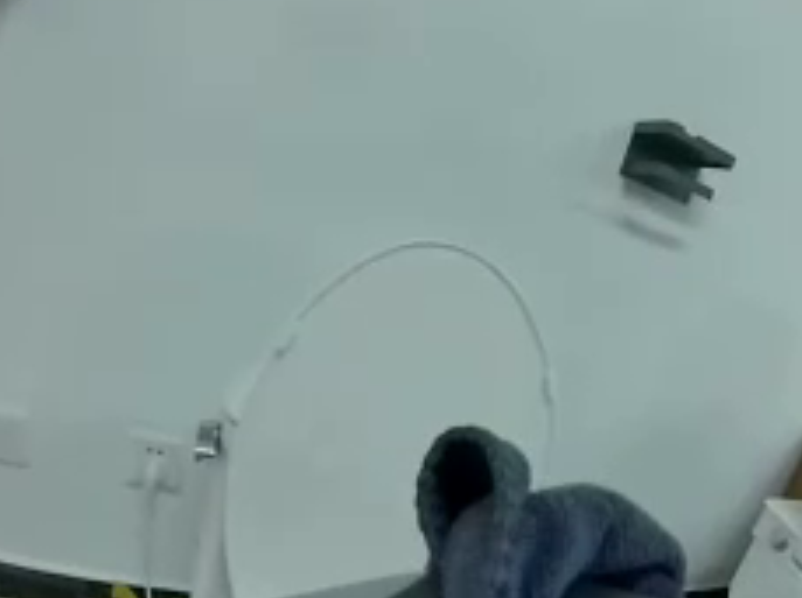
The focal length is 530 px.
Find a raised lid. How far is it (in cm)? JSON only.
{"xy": [358, 438], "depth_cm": 51.6}
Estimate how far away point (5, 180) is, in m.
0.57
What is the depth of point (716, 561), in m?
1.34
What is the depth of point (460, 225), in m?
0.82
